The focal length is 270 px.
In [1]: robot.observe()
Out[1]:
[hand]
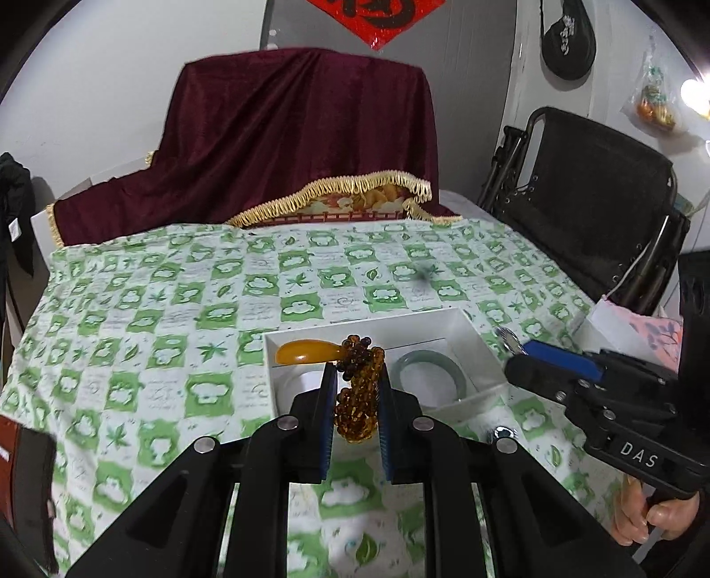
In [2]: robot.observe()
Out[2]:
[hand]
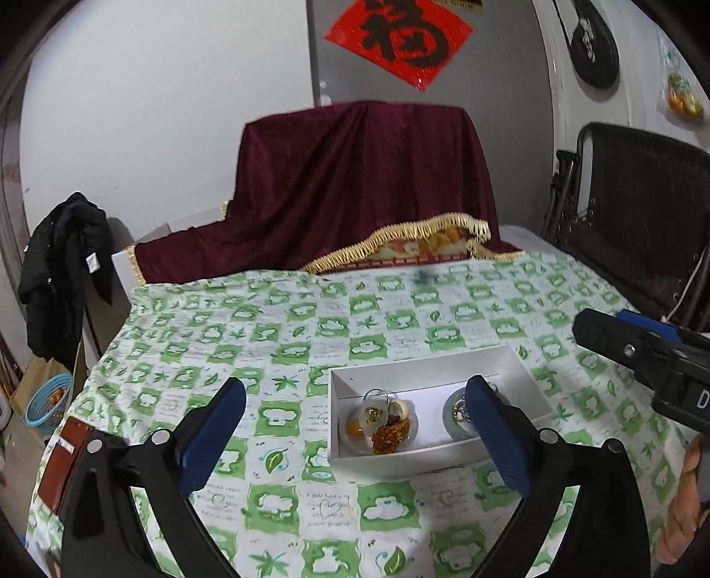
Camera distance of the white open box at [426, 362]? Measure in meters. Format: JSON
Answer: {"value_m": 0.246}
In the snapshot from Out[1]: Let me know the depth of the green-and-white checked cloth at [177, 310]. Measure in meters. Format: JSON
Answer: {"value_m": 0.262}
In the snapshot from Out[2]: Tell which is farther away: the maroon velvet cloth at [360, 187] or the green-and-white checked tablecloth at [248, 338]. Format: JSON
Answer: {"value": "maroon velvet cloth"}
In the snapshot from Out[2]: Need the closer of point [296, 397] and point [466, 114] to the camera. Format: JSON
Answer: {"value": "point [296, 397]"}
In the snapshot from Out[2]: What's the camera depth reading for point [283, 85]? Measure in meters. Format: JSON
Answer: {"value_m": 0.544}
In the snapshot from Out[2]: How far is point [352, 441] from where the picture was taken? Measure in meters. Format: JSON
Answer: {"value_m": 0.217}
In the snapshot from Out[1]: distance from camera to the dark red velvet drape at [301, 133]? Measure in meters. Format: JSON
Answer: {"value_m": 0.351}
